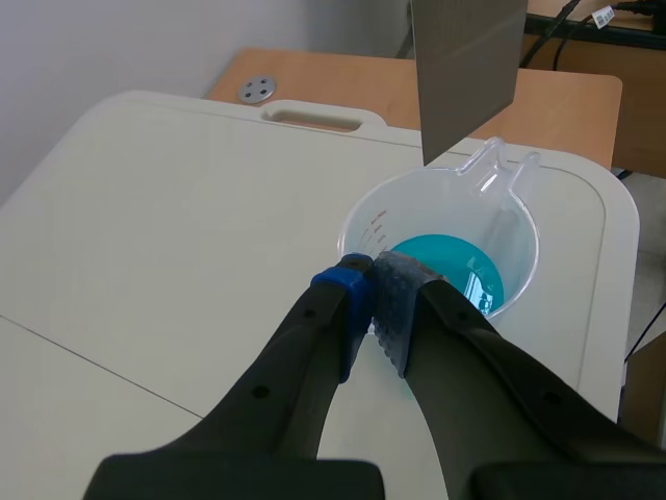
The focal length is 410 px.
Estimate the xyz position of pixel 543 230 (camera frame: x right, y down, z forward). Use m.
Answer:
(0.143, -0.019, 0.281)

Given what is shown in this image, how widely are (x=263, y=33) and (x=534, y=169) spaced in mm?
854

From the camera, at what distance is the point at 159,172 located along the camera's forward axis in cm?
39.8

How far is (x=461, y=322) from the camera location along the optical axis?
8.1cm

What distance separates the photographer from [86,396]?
295 mm

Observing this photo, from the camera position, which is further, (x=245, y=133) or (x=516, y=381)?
(x=245, y=133)

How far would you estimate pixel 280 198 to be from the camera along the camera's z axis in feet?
1.144

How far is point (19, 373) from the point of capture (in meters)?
0.316

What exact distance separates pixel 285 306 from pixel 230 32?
2.534 feet

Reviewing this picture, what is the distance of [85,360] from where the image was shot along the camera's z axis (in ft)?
1.014

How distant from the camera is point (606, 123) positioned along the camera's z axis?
1.950ft

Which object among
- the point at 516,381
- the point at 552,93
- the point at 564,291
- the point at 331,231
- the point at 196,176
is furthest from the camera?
the point at 552,93

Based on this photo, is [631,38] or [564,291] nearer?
[564,291]

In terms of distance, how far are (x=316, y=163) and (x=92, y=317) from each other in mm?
226

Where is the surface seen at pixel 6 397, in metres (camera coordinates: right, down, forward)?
(-0.251, 0.106, 0.308)

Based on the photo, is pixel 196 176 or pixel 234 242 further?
pixel 196 176

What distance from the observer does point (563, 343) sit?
243 millimetres

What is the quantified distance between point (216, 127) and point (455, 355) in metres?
0.395

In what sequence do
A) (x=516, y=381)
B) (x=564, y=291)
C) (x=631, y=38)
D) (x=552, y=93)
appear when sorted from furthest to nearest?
1. (x=631, y=38)
2. (x=552, y=93)
3. (x=564, y=291)
4. (x=516, y=381)

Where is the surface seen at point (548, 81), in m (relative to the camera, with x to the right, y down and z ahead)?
(0.344, -0.287, 0.657)

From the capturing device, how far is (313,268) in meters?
0.308

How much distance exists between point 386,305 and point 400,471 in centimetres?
16.1

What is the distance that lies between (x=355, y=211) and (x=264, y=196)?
0.509ft
